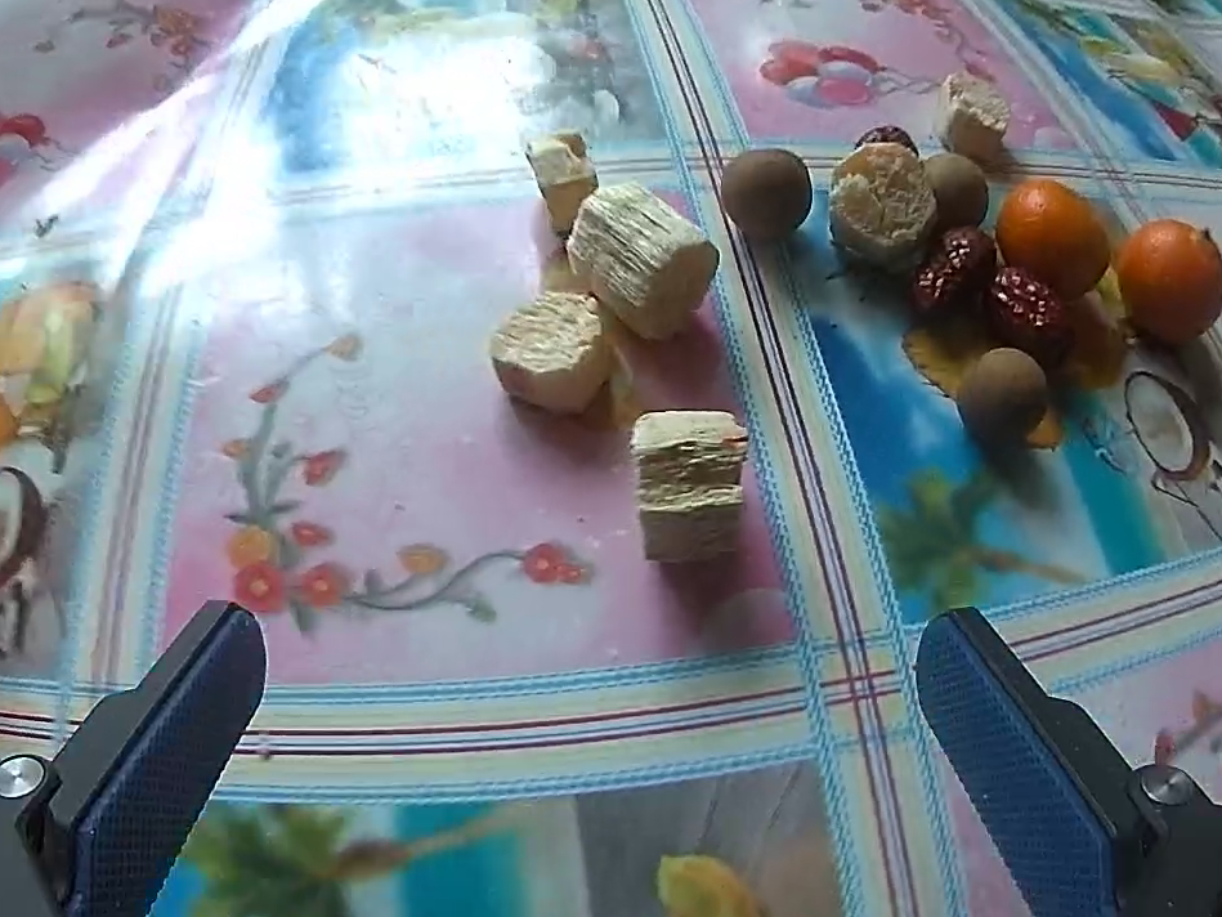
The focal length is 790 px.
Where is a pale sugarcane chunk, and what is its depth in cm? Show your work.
Position in the image: (638, 254)
Opposite edges: (583, 204), (696, 308)
Apparent size = √((696 - 583)² + (308 - 204)²) = 154 px
Actual size ≈ 3.4 cm
Depth = focal length · actual size / apparent size = 790 · 3.4 / 154 = 17.4 cm
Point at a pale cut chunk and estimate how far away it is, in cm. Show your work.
Position in the image: (551, 358)
Opposite edges: (495, 369), (603, 342)
Apparent size = √((603 - 495)² + (369 - 342)²) = 111 px
Actual size ≈ 2.3 cm
Depth = focal length · actual size / apparent size = 790 · 2.3 / 111 = 16.4 cm
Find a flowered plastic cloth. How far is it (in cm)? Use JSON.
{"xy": [587, 888], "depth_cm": 11.7}
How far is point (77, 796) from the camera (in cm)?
6.3
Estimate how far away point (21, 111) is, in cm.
22.3
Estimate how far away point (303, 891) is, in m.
0.11
